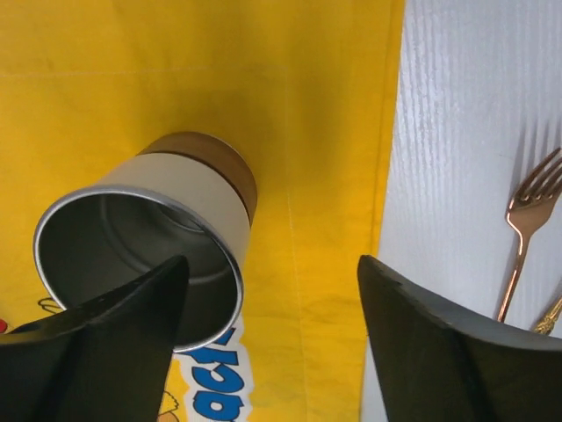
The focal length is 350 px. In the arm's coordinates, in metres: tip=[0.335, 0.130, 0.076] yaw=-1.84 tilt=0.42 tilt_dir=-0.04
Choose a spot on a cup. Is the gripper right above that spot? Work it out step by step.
Cup: at (182, 198)
Going straight down, the gripper lands at: (283, 205)
Offset right in the picture ≈ -0.030 m
Offset up in the picture ≈ 0.035 m
Picture right, in the arm's axes = (cos(yaw), sin(yaw)) = (cos(-1.84), sin(-1.84)) = (-0.266, -0.964)
Picture up, in the arm's axes = (-sin(yaw), cos(yaw)) = (0.964, -0.266)
Move = offset right * picture right + offset up * picture up = -0.030 * (-0.266, -0.964) + 0.035 * (0.964, -0.266) = (0.042, 0.020) m
New position = tip + move = (0.335, 0.130) + (0.042, 0.020) = (0.377, 0.150) m
Length of the move = sqrt(0.042^2 + 0.020^2) = 0.047 m
Lined up (within 0.02 m)? 0.047 >= 0.02, so no
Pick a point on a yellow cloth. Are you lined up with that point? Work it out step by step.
Yellow cloth: at (290, 79)
Going straight down, the gripper lands at: (283, 205)
Offset right in the picture ≈ 0.003 m
Offset up in the picture ≈ 0.069 m
Picture right, in the arm's axes = (cos(yaw), sin(yaw)) = (cos(-1.84), sin(-1.84)) = (-0.266, -0.964)
Picture up, in the arm's axes = (-sin(yaw), cos(yaw)) = (0.964, -0.266)
Move = offset right * picture right + offset up * picture up = 0.003 * (-0.266, -0.964) + 0.069 * (0.964, -0.266) = (0.066, -0.021) m
New position = tip + move = (0.335, 0.130) + (0.066, -0.021) = (0.401, 0.109) m
Length of the move = sqrt(0.066^2 + (-0.021)^2) = 0.069 m
Lined up (within 0.02 m)? 0.069 >= 0.02, so no
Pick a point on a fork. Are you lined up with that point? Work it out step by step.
Fork: at (533, 200)
Going straight down, the gripper lands at: (283, 205)
Offset right in the picture ≈ 0.138 m
Offset up in the picture ≈ 0.011 m
Picture right, in the arm's axes = (cos(yaw), sin(yaw)) = (cos(-1.84), sin(-1.84)) = (-0.266, -0.964)
Picture up, in the arm's axes = (-sin(yaw), cos(yaw)) = (0.964, -0.266)
Move = offset right * picture right + offset up * picture up = 0.138 * (-0.266, -0.964) + 0.011 * (0.964, -0.266) = (-0.026, -0.136) m
New position = tip + move = (0.335, 0.130) + (-0.026, -0.136) = (0.309, -0.006) m
Length of the move = sqrt((-0.026)^2 + (-0.136)^2) = 0.138 m
Lined up (within 0.02 m)? 0.138 >= 0.02, so no
